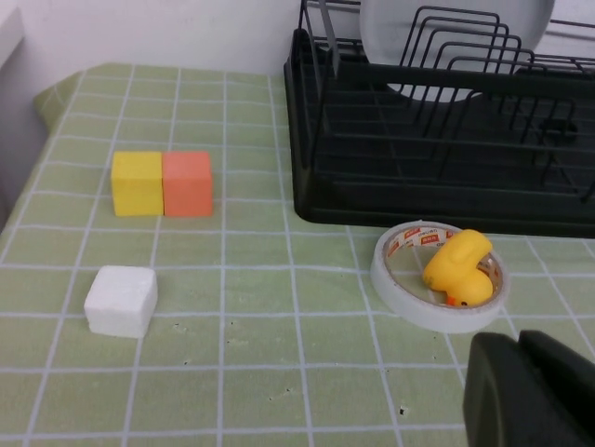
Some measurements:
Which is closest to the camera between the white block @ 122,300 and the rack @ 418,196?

the white block

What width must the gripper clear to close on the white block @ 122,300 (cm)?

4.4 cm

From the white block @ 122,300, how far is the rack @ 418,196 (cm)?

25.1 cm

